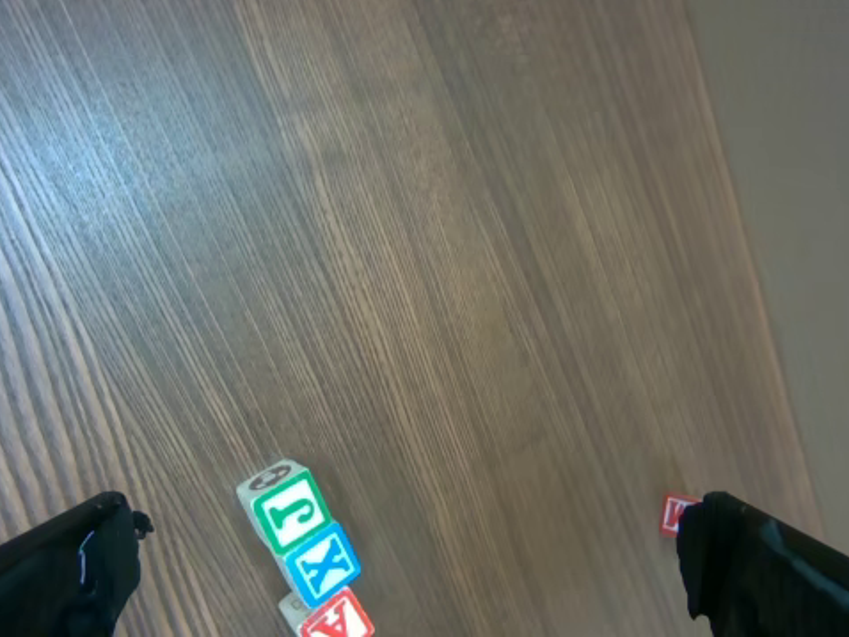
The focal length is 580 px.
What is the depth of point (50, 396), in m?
0.24
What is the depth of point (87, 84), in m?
0.25
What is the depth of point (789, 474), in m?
0.52
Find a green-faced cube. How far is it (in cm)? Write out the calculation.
Position in the image: (281, 497)
Edges: (264, 469), (304, 541)
Size in pixels = √((304 − 264)² + (541 − 469)²) = 82 px
True size ≈ 3.8 cm
Depth = focal length × true size / size in pixels = 580 × 3.8 / 82 = 26.9 cm
